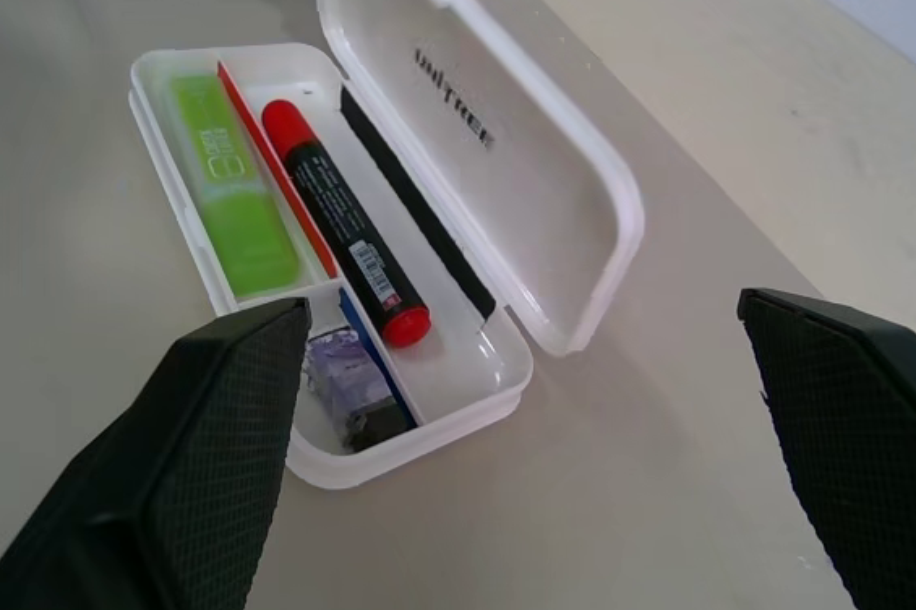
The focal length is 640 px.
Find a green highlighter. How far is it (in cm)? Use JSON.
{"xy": [239, 214], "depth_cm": 24.1}
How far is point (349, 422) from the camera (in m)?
0.202
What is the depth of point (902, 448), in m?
0.066
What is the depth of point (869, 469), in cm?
7.0
